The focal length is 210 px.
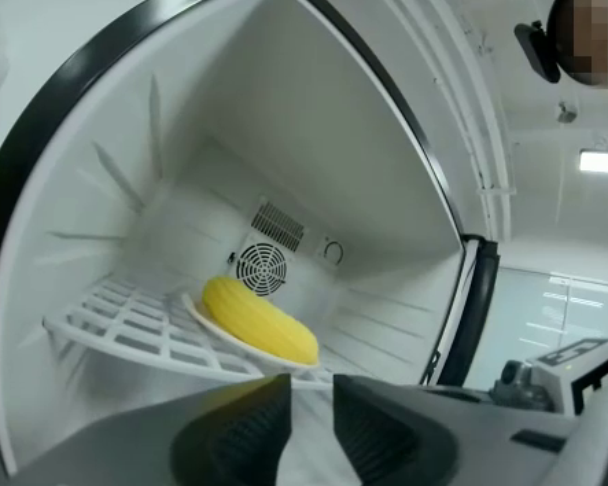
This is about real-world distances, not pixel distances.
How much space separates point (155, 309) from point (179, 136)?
168 mm

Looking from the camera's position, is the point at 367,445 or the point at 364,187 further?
the point at 364,187

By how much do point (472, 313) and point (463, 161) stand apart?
242.9cm

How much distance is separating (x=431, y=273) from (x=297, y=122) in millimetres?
281

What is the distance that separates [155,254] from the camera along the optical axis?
236 millimetres

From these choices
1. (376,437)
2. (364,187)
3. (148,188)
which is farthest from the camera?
(364,187)

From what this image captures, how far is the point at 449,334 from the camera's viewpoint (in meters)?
0.23

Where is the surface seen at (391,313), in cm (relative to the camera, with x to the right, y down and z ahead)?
(14.2, 11.2, 30.3)

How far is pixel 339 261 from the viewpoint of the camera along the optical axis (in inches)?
16.16

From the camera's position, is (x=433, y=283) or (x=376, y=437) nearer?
(x=376, y=437)

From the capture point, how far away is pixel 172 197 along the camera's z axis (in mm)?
247

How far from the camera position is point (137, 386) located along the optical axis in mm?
202

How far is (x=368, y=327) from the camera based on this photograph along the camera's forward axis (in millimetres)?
320

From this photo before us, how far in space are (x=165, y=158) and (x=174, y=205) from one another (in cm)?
8.1

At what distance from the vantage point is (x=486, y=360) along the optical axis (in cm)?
147.2

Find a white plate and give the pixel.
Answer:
(196, 316)

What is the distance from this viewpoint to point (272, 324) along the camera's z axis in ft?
0.55

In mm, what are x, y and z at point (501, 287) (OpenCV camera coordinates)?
(2246, 429, 1741)
